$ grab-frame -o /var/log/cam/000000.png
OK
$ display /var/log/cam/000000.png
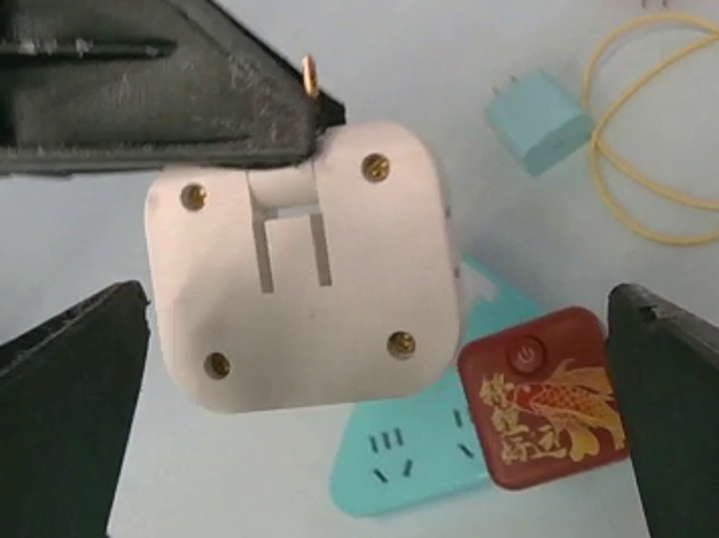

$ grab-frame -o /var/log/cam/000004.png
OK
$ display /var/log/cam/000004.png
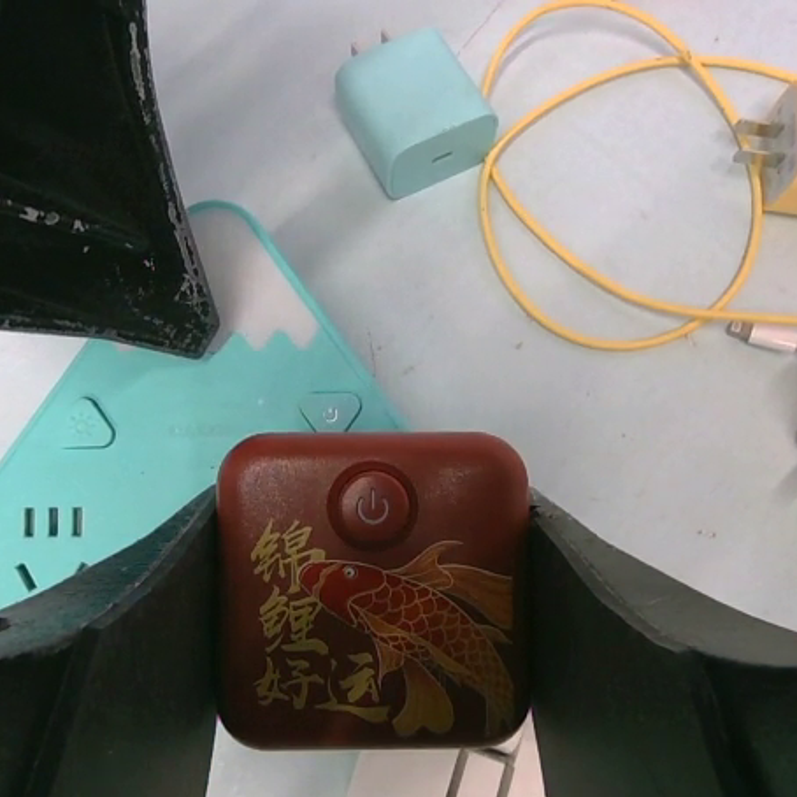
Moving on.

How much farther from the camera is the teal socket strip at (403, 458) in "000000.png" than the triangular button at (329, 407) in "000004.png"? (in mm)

170

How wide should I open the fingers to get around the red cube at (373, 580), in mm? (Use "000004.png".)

55

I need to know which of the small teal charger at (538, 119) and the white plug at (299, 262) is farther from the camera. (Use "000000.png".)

small teal charger

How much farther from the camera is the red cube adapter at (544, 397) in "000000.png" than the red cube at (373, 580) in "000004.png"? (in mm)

155

